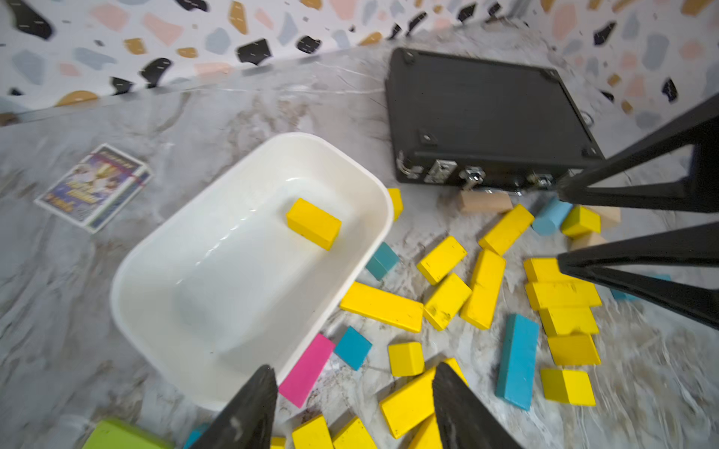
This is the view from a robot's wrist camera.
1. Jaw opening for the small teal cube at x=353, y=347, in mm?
approx. 29 millimetres
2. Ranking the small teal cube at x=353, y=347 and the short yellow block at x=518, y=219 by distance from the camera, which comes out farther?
the short yellow block
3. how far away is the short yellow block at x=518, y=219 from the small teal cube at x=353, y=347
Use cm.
approx. 28 centimetres
